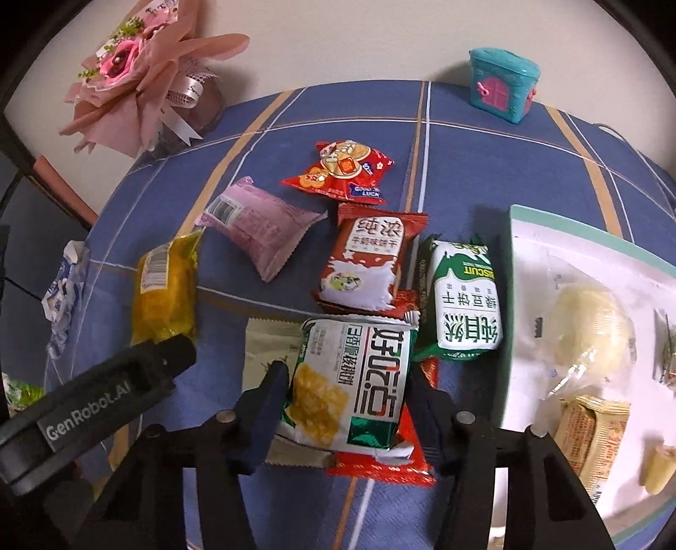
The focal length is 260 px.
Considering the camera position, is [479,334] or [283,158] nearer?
[479,334]

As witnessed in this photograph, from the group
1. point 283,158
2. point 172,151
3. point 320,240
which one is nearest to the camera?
point 320,240

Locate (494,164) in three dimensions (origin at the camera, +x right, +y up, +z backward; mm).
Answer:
(138, 121, -185)

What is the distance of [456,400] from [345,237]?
4.62 inches

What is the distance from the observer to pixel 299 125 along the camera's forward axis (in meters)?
0.267

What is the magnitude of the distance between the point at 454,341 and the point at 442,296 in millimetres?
23

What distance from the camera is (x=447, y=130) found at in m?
0.214

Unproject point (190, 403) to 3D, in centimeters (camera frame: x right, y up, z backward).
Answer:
(-11.4, -7.9, -15.9)

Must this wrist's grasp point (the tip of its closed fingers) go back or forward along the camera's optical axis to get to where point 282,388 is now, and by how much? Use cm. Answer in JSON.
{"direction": "back", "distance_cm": 2.9}

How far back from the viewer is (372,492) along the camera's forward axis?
0.117 meters

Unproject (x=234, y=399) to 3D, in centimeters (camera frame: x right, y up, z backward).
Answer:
(-7.3, -6.8, -15.5)

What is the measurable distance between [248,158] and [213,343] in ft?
0.704

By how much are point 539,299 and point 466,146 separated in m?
0.172

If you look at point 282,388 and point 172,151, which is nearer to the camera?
point 282,388

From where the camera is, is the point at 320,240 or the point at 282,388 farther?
the point at 320,240

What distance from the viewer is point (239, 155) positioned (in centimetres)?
26.8

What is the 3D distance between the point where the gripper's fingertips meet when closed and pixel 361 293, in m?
0.040

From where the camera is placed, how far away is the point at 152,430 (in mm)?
62

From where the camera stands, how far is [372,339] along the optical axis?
0.111 metres

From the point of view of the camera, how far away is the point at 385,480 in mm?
115

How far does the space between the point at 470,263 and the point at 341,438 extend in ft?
0.365

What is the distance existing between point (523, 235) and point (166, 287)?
0.259 m

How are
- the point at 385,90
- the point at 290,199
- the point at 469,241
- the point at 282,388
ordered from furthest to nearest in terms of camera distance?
the point at 385,90
the point at 290,199
the point at 469,241
the point at 282,388

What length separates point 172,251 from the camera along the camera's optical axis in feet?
0.564

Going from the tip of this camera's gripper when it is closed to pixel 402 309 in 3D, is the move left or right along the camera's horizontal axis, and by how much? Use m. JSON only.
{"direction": "right", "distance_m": 0.029}

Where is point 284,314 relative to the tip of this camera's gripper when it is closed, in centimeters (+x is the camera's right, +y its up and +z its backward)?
(-4.0, 2.5, -4.3)

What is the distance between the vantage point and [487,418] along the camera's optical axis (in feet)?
0.391
